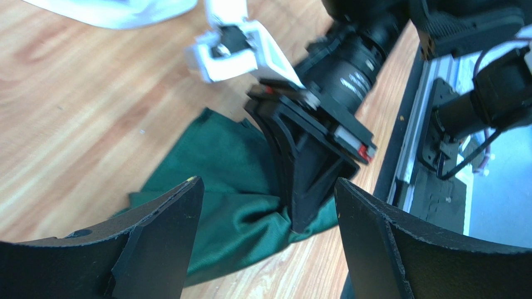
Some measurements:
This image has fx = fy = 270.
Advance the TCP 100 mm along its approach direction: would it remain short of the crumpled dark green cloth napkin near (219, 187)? No
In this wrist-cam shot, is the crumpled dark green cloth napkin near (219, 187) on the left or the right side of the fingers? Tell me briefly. Left, that's it.
